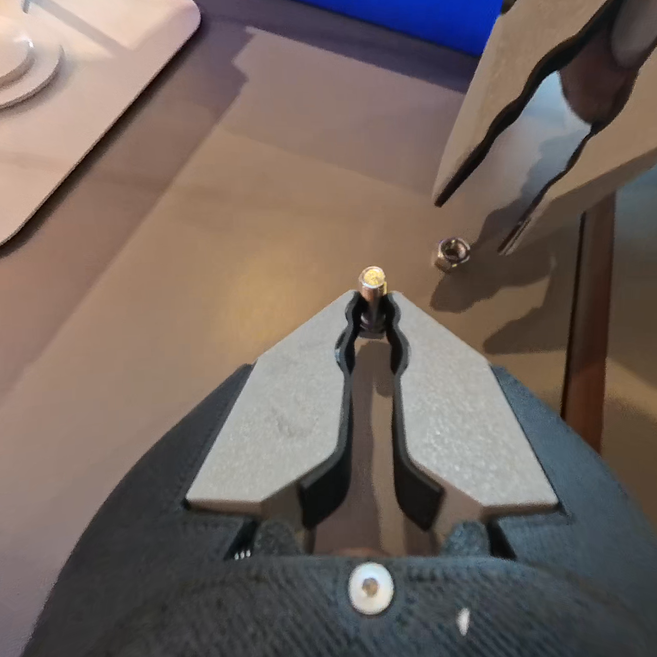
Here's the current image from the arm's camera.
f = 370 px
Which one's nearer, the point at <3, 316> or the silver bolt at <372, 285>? The silver bolt at <372, 285>
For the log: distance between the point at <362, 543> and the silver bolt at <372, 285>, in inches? ~4.0in
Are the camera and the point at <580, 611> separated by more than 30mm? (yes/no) Yes
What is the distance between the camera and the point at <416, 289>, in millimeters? ~189mm
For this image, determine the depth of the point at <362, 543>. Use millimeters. ~147mm
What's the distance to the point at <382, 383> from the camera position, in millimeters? ~171mm
